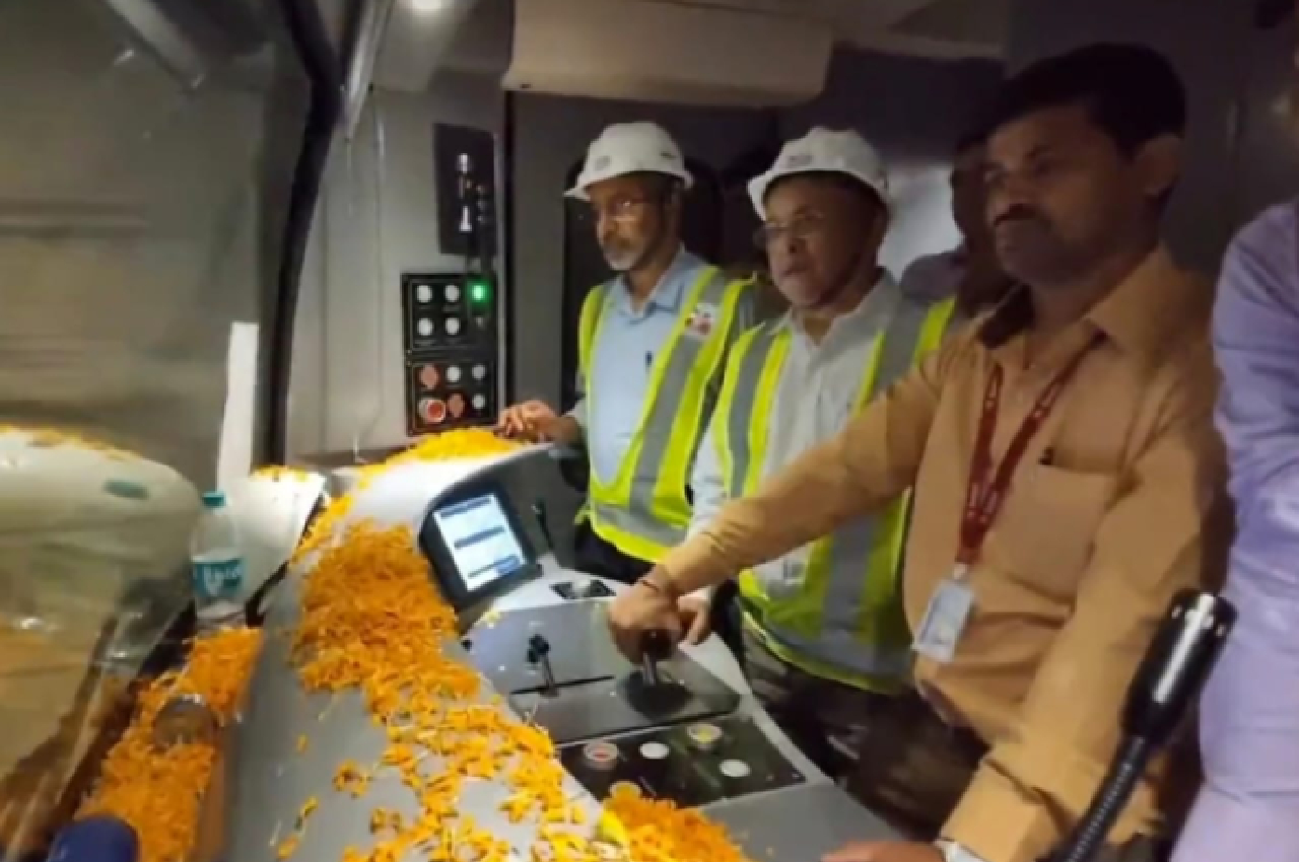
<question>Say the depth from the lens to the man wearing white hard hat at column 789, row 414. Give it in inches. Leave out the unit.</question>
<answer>112.5</answer>
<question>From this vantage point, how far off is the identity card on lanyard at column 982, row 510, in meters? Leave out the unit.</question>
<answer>2.254</answer>
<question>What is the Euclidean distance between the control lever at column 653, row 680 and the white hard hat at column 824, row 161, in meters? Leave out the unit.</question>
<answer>0.881</answer>
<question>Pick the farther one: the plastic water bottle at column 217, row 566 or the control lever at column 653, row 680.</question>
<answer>plastic water bottle</answer>
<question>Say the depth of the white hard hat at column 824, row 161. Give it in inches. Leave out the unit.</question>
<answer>112.7</answer>
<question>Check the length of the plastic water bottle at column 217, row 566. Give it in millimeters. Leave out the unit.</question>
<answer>230</answer>
